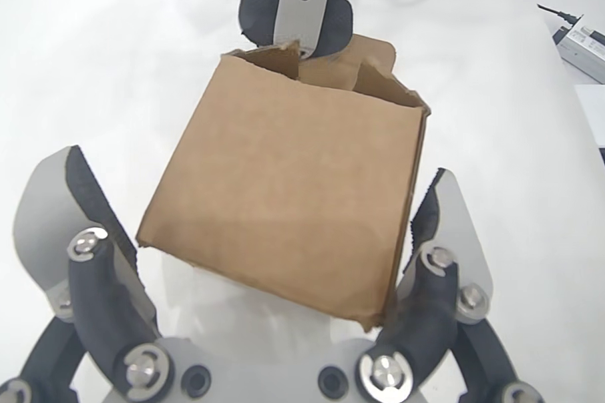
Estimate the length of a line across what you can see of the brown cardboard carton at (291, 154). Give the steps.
True span ≈ 8.3 cm
Endpoints: (191, 118), (411, 198)
Span in the image = √((411 - 191)² + (198 - 118)²) = 234 px
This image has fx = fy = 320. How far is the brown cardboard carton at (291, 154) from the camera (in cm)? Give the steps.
Depth = focal length × true span / span in the image = 320 × 8.3 / 234 = 11.4 cm
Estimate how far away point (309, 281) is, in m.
0.092
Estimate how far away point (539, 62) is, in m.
0.227
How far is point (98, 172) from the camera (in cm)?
20.0
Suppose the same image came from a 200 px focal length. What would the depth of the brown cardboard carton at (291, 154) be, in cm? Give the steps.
Depth = focal length × true span / span in the image = 200 × 8.3 / 234 = 7.1 cm
